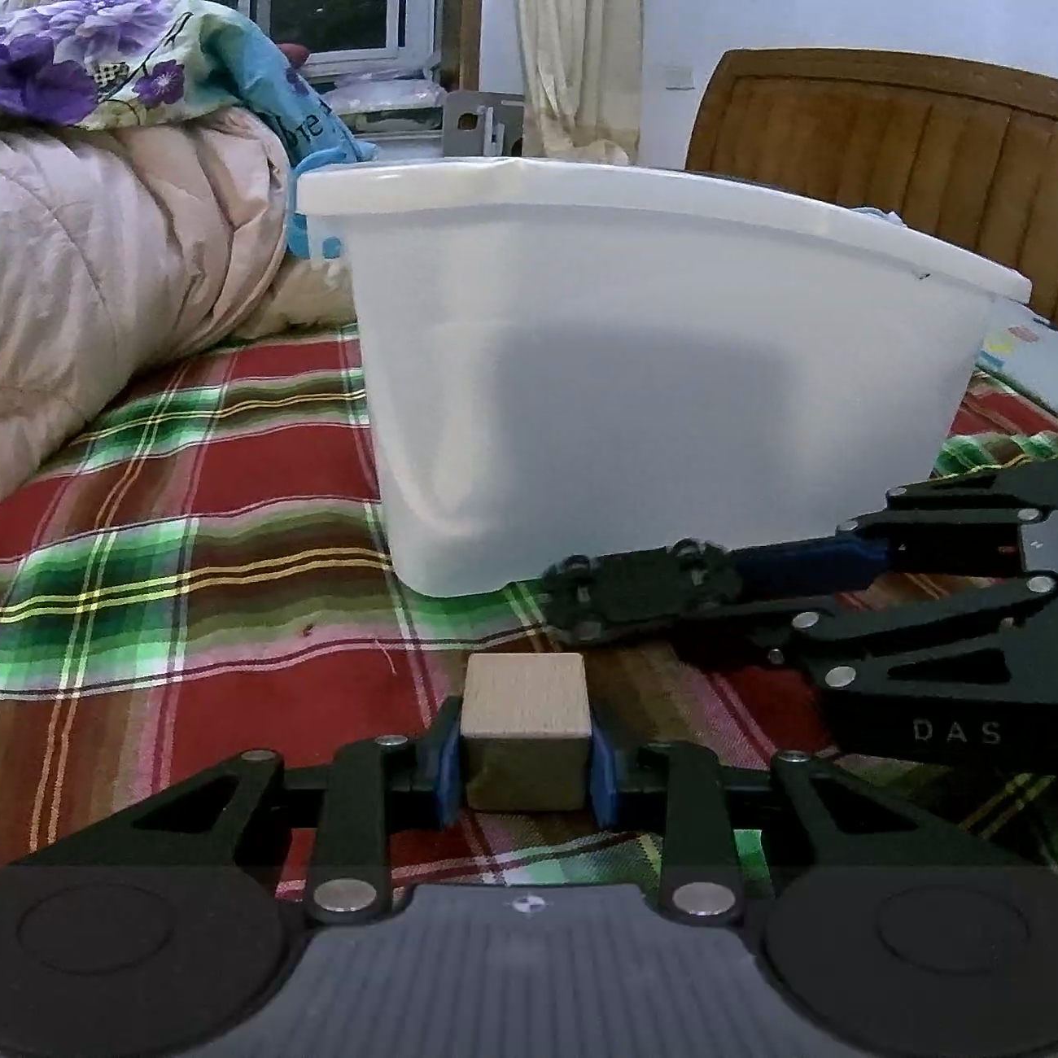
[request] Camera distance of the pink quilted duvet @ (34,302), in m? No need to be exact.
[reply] The depth is 0.23 m.
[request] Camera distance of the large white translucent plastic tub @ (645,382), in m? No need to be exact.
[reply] The depth is 0.17 m.
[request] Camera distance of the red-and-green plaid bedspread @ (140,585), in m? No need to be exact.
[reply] The depth is 0.20 m.
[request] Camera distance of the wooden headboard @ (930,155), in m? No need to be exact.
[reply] The depth is 0.74 m.
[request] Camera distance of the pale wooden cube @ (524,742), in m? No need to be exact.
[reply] The depth is 0.12 m.
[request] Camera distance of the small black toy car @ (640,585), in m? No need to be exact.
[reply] The depth is 0.19 m.
